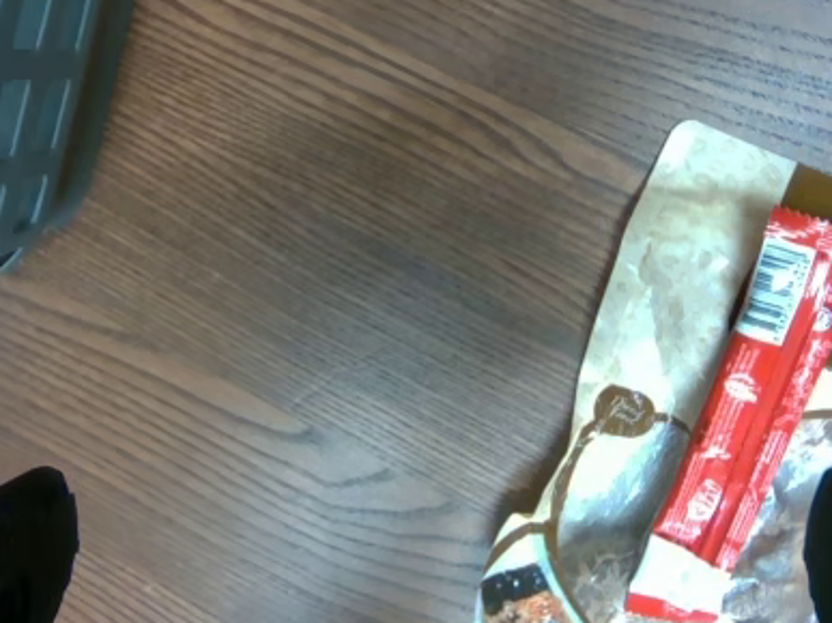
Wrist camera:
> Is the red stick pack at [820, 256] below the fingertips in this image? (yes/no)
no
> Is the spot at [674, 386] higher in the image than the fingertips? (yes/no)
yes
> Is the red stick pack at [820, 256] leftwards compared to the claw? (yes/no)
no
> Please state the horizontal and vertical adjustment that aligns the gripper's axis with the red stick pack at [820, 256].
12.2 cm right, 2.1 cm down
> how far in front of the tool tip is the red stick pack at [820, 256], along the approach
12.4 cm
